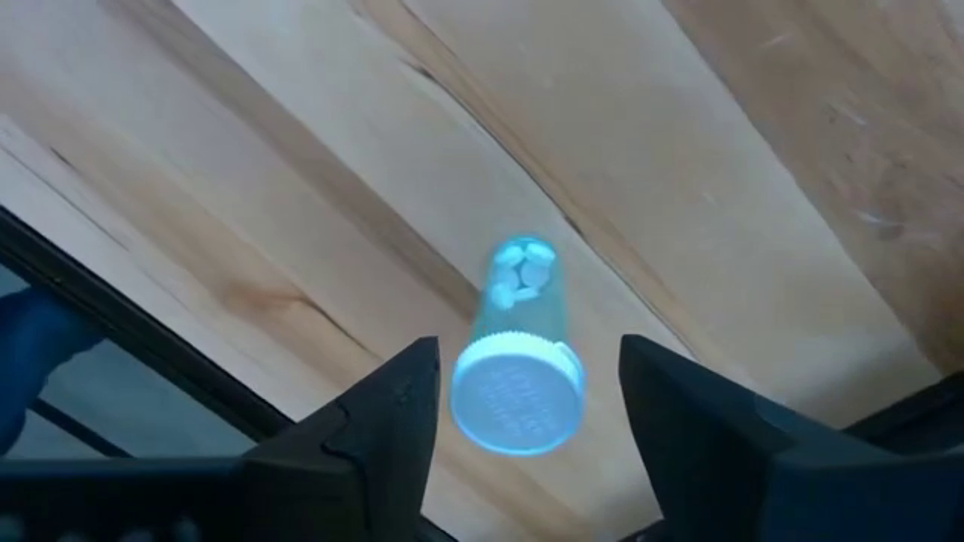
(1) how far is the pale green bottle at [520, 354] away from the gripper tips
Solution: ~2 centimeters
